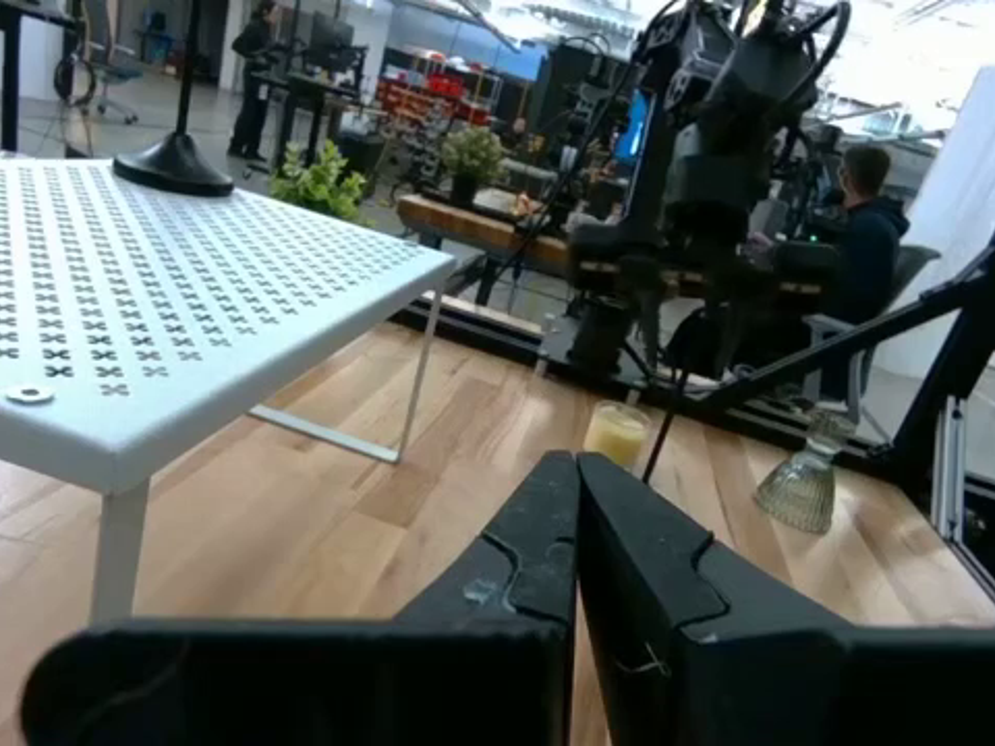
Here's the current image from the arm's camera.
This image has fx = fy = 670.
Q: what correction lines the end effector up with the black candlestick? horizontal and vertical
A: 22.0 centimeters left, 3.8 centimeters up
Q: In the direction the gripper is pointing, how far off is the black candlestick?
A: about 32.8 centimeters
